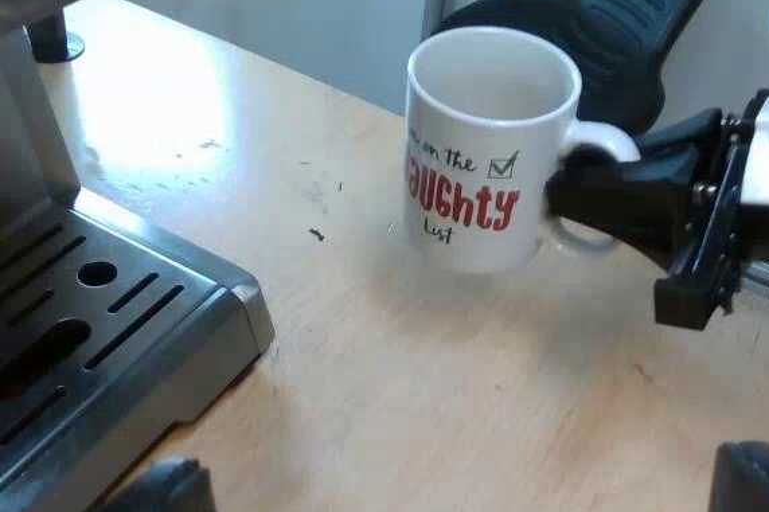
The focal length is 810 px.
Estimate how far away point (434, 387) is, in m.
0.470
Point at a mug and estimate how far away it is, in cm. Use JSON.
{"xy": [494, 92], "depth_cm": 42.3}
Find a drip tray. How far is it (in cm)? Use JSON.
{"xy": [124, 340], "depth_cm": 39.0}
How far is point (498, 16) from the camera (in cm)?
107.1
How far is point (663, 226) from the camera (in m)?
0.352
